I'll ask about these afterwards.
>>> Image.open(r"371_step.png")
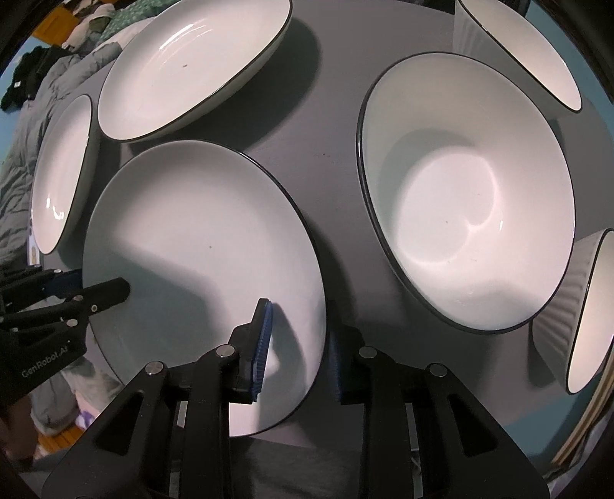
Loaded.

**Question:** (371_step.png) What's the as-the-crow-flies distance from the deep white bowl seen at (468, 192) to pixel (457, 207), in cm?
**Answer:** 1.3 cm

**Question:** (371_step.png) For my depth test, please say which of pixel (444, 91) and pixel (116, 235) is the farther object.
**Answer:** Pixel (116, 235)

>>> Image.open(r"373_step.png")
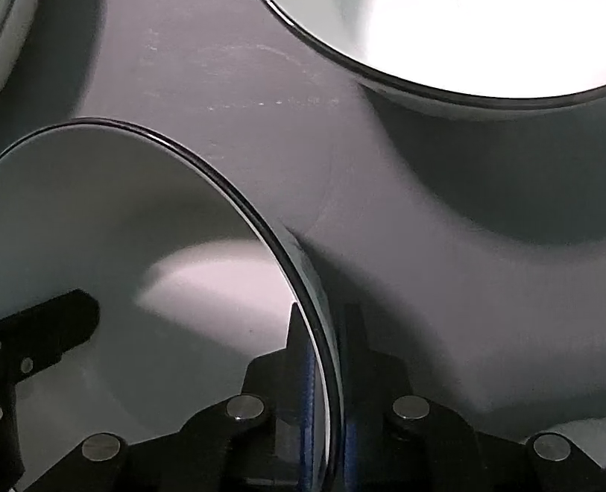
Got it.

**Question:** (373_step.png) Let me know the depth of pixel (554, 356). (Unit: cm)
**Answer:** 12.8 cm

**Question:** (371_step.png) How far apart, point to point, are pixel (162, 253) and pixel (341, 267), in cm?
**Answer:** 11.1 cm

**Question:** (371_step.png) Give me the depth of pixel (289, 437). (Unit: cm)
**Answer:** 13.3 cm

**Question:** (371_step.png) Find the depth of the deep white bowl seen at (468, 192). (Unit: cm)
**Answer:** 10.9 cm

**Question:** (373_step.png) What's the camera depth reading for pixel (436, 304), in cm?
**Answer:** 13.7 cm

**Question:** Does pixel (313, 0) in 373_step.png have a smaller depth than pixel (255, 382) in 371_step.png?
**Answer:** Nope

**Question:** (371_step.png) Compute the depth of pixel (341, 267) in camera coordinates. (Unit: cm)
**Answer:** 12.6 cm

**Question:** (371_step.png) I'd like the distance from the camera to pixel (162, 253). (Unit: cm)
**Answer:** 13.5 cm

